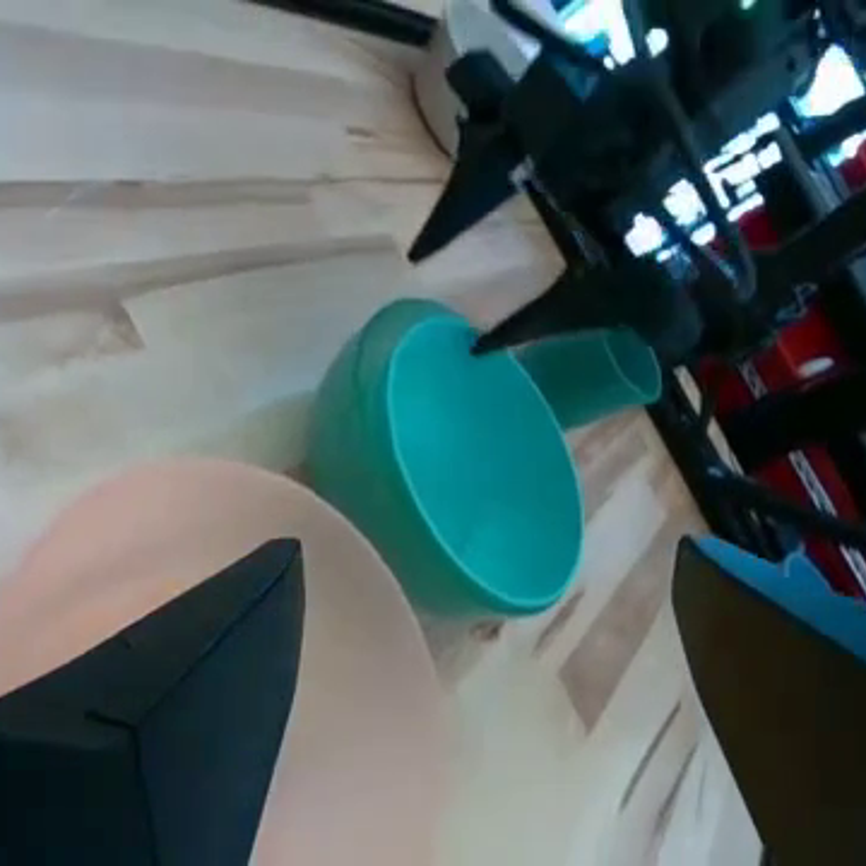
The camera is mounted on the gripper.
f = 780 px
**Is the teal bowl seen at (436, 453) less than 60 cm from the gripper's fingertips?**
Yep.

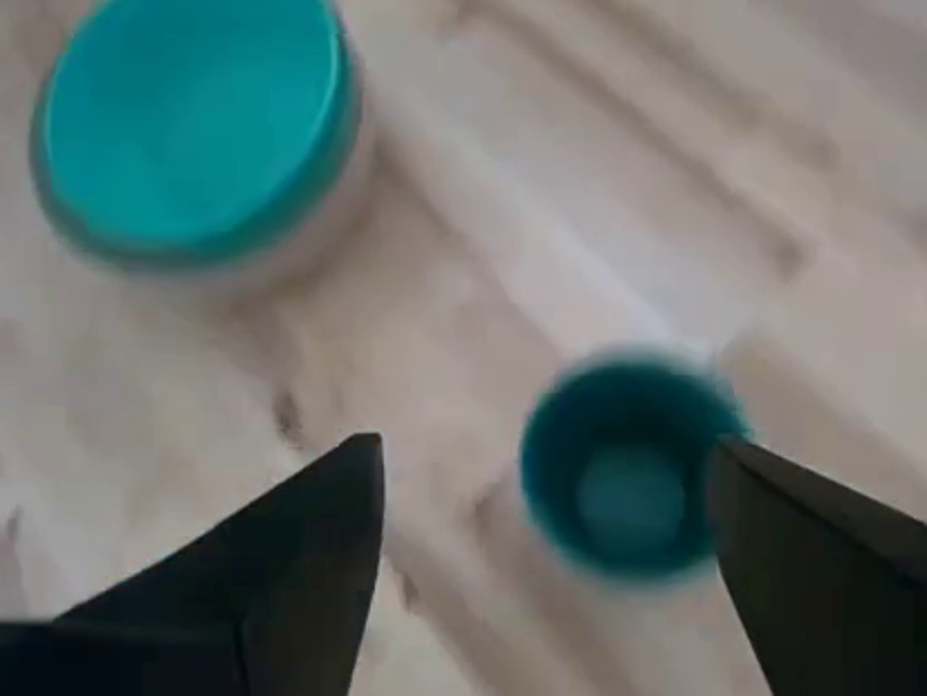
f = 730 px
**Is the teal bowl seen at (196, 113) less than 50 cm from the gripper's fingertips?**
Yep.

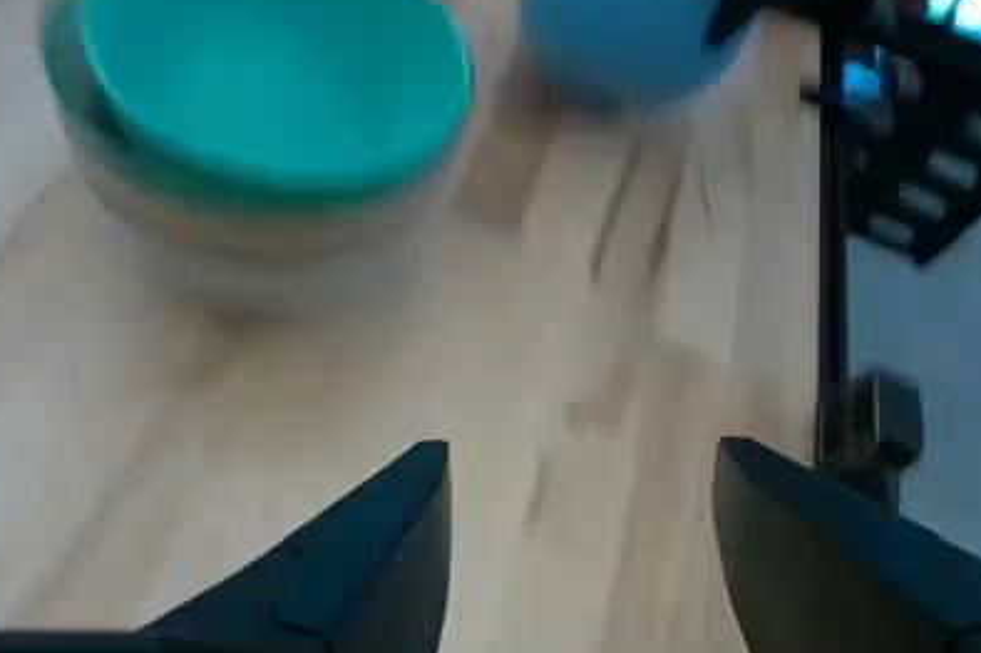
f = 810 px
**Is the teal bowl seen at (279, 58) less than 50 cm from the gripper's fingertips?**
Yep.

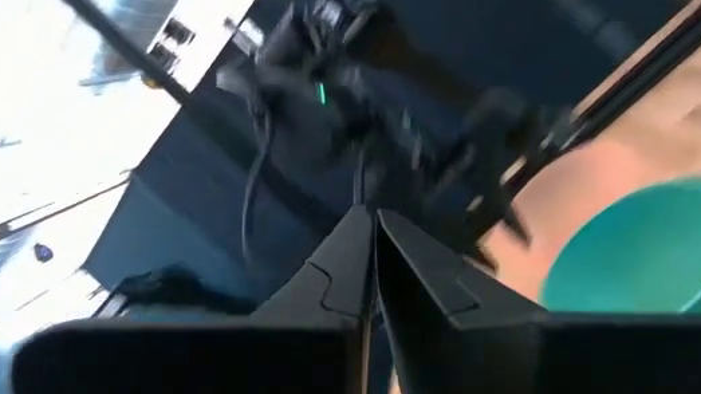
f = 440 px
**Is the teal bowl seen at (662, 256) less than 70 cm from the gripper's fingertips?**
Yep.

